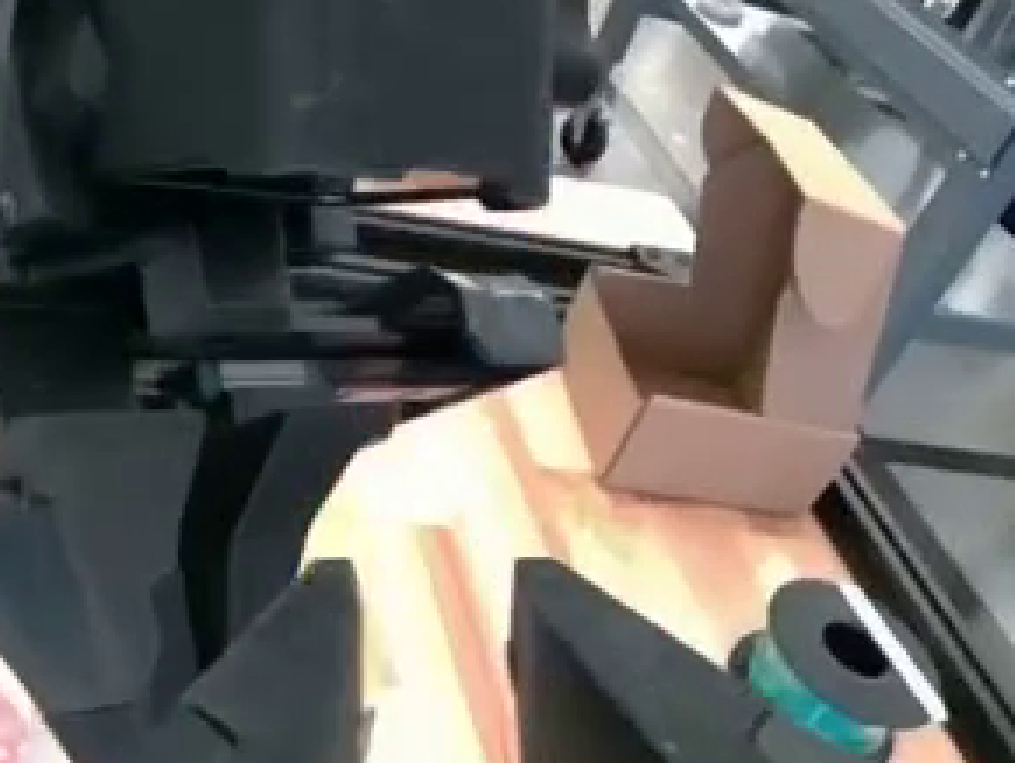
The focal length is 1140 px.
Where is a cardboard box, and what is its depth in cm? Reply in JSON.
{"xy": [715, 365], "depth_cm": 56.9}
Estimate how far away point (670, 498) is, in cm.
51.3
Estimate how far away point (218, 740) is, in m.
0.069
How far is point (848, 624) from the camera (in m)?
0.428
